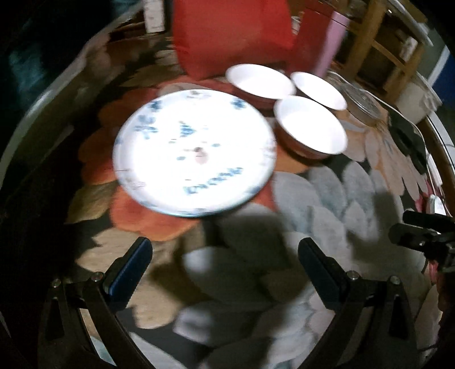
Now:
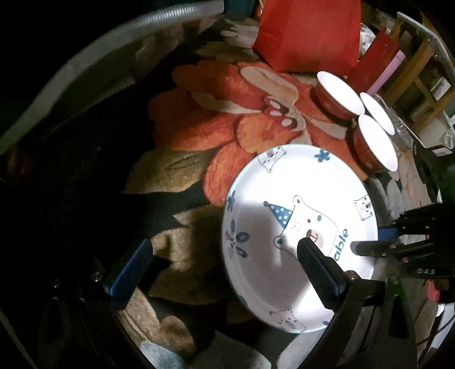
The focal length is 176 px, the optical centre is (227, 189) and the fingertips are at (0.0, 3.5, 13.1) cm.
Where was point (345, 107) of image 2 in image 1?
[259, 95]
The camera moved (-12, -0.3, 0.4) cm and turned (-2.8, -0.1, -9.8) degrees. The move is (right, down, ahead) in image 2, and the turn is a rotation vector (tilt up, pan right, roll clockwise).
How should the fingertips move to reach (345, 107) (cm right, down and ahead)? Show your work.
Match in image 1: (259, 95)
Lens distortion: too large to triangulate
Estimated depth ≈ 20.8 cm
Right of the camera ≈ 18.7 cm
Down from the camera ≈ -13.1 cm
From the fingertips = (right, down, depth) - fingertips = (18.7, -13.1, 20.8) - (0.0, 3.5, 13.1) = (18.7, -16.6, 7.7) cm
Between the fingers? no
